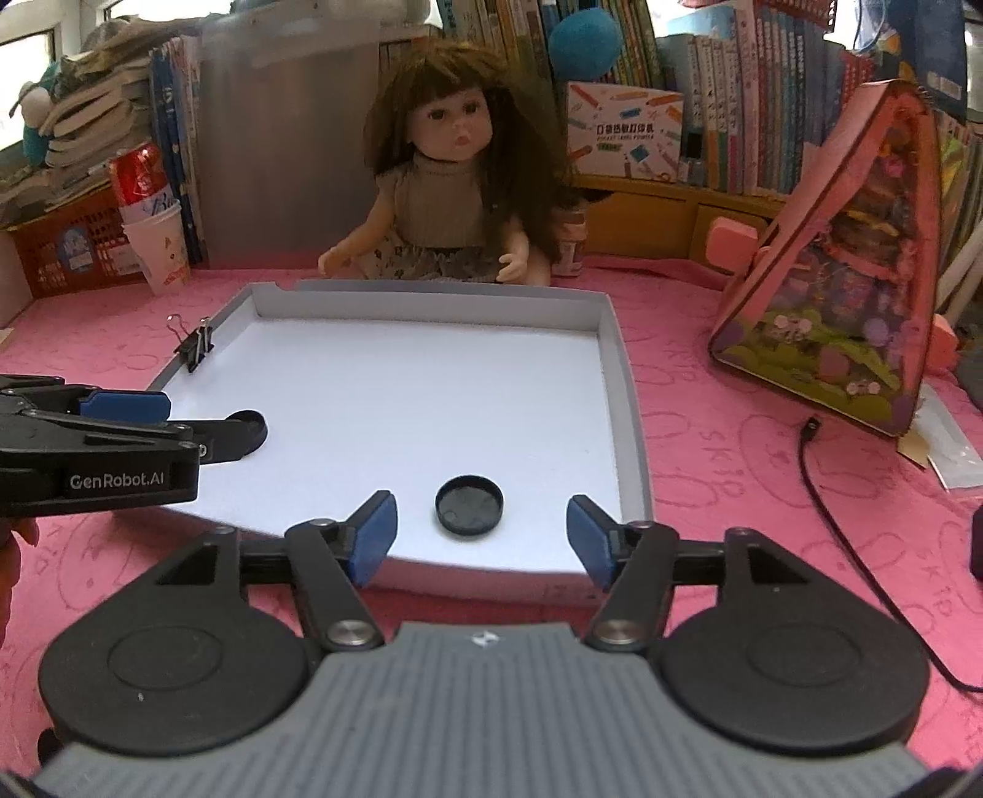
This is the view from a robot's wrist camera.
Query: When painting this scene from back to front, would the black lid be painted before the doll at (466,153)?
Result: no
Query: To place a cup beside the black lid on the side away from the pink triangular toy house, should it go right or left of the black lid in the image?
Result: left
Query: From the camera's angle, does the pink triangular toy house head right if it's pushed at the doll?
Result: no
Query: Taking the top-left corner as the origin, which would have the minimum y pixel coordinate, the doll or the black lid?
Result: the doll
